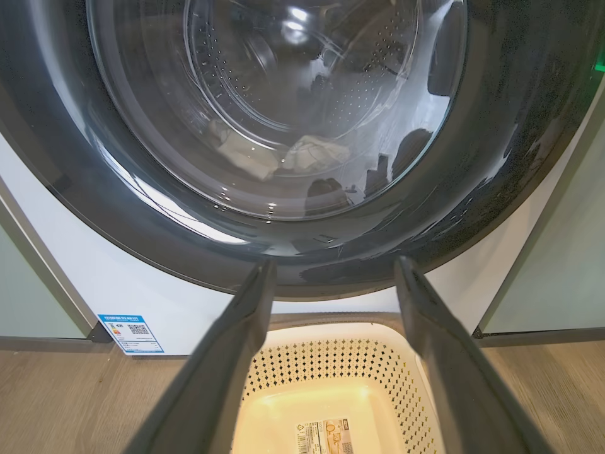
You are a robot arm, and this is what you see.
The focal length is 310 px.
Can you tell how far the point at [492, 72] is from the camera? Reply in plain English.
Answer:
The camera is separated from the point at [492, 72] by 9.2 in.
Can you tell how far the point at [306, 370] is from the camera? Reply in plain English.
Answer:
The camera is separated from the point at [306, 370] by 20.0 in.
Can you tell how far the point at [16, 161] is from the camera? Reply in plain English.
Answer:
The camera is separated from the point at [16, 161] by 13.5 in.
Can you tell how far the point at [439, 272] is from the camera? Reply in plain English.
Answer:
The camera is separated from the point at [439, 272] by 15.9 in.
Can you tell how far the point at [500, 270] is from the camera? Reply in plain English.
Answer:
The camera is separated from the point at [500, 270] by 15.7 in.
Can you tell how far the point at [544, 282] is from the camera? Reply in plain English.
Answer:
The camera is separated from the point at [544, 282] by 16.1 in.
